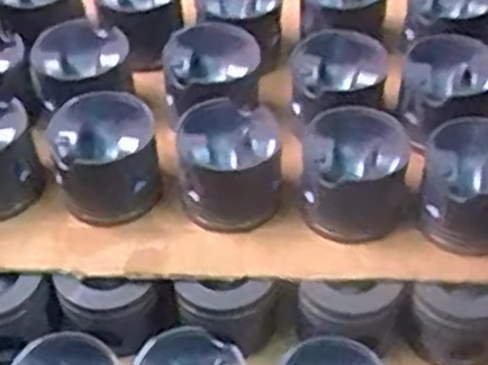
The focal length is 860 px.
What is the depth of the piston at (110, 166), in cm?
74.0
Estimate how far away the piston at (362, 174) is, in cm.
73.5
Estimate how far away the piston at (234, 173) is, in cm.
75.2
